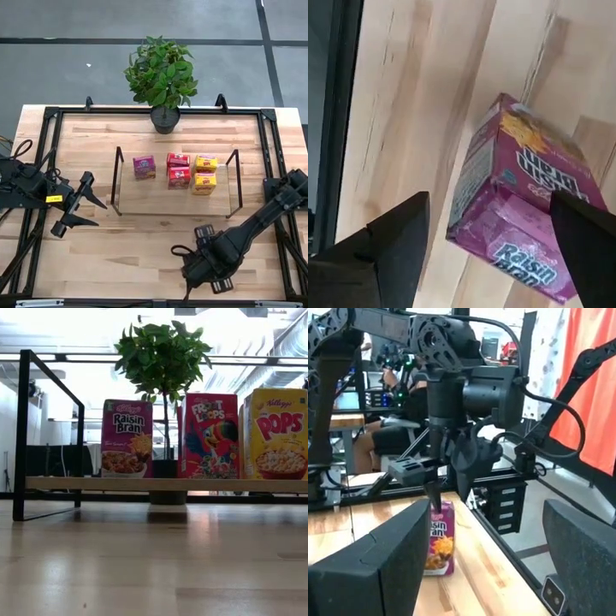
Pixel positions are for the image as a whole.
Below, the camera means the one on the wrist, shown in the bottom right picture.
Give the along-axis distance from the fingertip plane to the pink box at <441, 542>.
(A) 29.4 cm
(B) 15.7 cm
A
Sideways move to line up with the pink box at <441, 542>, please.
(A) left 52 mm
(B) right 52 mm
A
